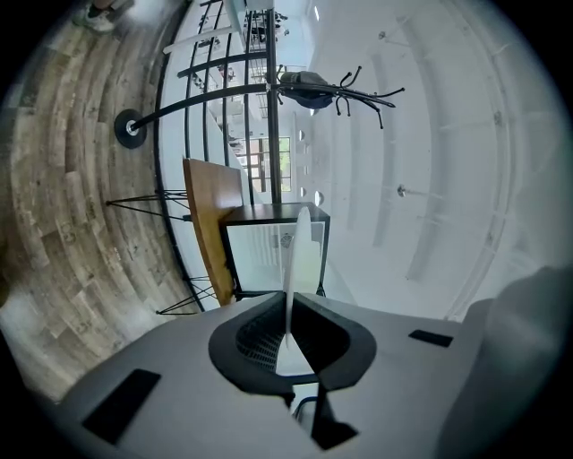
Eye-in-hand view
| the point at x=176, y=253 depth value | 1304 mm |
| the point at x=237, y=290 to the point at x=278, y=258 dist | 384 mm |
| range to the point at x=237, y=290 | 856 mm |
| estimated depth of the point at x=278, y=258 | 792 mm |
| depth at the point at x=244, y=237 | 721 mm |
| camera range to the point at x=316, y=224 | 727 mm |
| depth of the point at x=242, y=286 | 855 mm |
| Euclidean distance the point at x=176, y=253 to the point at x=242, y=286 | 1071 mm |
